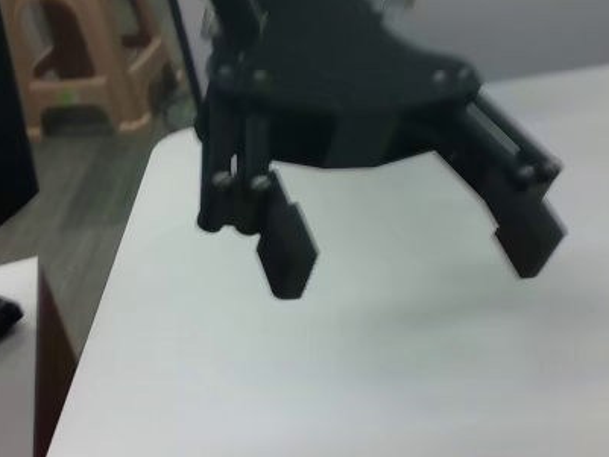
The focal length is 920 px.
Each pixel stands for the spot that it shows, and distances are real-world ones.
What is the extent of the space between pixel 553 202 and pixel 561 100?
129 millimetres

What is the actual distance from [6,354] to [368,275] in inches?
18.92

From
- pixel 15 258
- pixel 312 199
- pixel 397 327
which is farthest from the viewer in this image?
pixel 15 258

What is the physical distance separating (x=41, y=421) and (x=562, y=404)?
1.736 feet

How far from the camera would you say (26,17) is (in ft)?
8.505

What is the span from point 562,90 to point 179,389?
0.348 metres

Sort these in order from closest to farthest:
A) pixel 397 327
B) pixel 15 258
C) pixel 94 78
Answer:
1. pixel 397 327
2. pixel 15 258
3. pixel 94 78

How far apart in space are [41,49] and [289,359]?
239.7cm

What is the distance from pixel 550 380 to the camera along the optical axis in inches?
15.66

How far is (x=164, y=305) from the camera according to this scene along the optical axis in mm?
501

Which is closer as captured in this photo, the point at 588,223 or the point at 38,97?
the point at 588,223

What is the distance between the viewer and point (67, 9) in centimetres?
243.9

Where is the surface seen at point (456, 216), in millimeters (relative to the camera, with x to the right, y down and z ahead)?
(86, -7, 521)

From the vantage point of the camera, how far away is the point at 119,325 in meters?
0.493

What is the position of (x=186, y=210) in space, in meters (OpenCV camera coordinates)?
(-0.076, -0.012, 0.587)

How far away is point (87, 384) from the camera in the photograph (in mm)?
455

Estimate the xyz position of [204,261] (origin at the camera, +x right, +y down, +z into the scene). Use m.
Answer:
(-0.058, 0.019, 0.530)

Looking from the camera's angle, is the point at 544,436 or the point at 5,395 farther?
the point at 5,395

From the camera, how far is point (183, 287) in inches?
20.21

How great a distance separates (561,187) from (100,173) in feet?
6.336

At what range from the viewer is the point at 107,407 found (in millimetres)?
438

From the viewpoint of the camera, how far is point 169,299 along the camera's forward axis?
1.658 ft
